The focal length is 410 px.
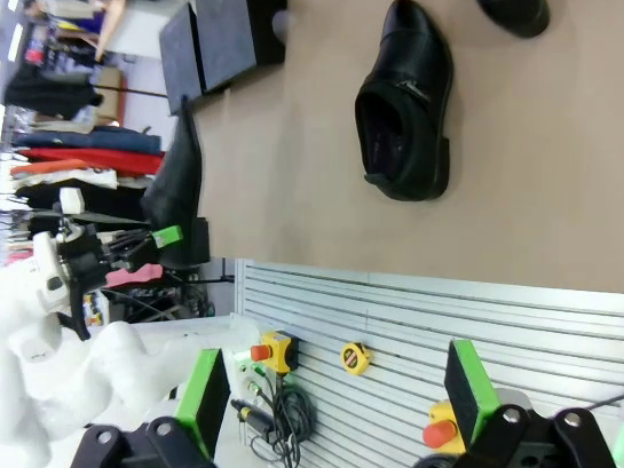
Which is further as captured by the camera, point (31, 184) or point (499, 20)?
point (31, 184)

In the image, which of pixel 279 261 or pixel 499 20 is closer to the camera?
pixel 499 20

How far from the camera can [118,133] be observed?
1797mm

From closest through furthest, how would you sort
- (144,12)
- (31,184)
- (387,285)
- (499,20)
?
(499,20) < (387,285) < (31,184) < (144,12)

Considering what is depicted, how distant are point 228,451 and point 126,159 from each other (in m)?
1.36

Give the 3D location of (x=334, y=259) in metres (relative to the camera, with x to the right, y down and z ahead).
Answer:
(0.035, 0.038, 0.634)

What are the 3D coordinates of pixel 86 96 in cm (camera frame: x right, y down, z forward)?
(-108.5, -65.5, 172.2)

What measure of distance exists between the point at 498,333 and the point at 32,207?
1.77 meters

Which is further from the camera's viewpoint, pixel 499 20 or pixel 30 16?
pixel 30 16

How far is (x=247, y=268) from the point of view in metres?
1.12

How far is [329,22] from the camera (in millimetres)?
640

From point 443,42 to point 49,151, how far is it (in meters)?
1.71

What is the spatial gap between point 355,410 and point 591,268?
23.19 inches

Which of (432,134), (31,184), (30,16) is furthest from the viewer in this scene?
(30,16)

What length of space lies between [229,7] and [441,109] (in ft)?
1.68

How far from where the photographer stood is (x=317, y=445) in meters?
0.89

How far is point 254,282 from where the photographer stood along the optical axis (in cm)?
108.6

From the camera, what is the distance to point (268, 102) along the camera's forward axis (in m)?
0.78

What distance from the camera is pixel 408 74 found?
0.44 meters

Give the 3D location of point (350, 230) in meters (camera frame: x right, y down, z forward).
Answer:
(0.057, -0.005, 0.607)

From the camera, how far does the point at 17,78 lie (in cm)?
151.2

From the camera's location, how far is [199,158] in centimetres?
61.2

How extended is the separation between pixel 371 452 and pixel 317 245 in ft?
1.46
